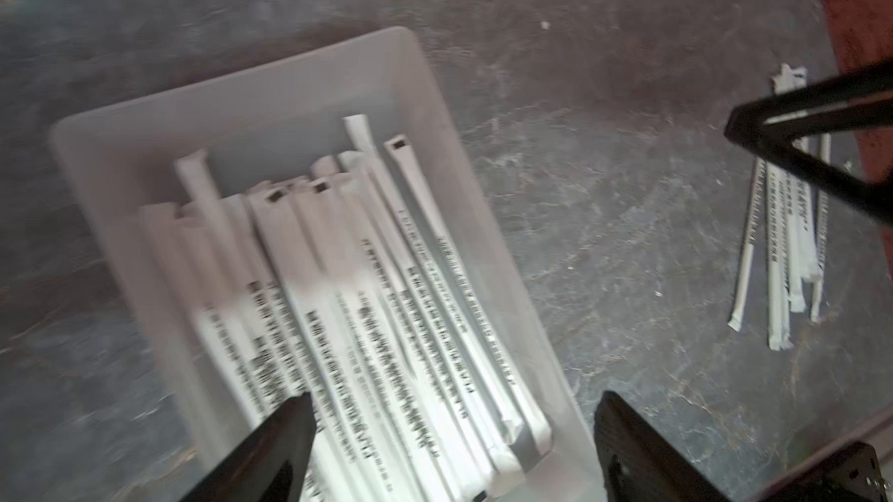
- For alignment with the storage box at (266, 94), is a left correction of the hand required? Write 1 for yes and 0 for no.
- 1
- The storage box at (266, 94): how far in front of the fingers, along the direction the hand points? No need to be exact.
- 15 centimetres
